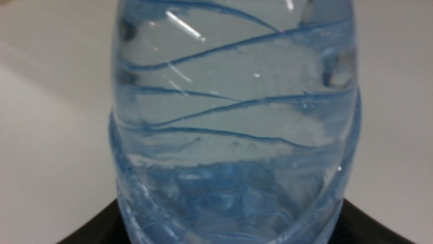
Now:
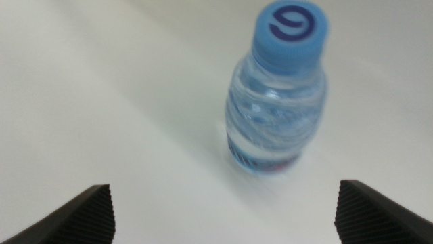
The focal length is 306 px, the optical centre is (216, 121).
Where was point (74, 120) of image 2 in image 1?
out of view
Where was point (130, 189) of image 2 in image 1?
out of view
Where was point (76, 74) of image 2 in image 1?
out of view
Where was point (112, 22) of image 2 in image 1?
out of view
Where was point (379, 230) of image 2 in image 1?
on the gripper
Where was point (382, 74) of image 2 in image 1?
[382, 122]
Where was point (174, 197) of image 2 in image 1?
out of view
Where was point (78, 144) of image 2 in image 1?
out of view
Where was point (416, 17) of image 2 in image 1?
[401, 39]
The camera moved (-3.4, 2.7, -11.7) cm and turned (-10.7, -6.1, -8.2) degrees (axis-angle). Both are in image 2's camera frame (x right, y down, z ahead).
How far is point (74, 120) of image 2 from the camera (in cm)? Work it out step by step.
Match in image 1: out of view, so can't triangulate
Depth ≈ 29.2 cm
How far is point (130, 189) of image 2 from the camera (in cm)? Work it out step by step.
Match in image 1: out of view, so can't triangulate
Depth ≈ 26.5 cm
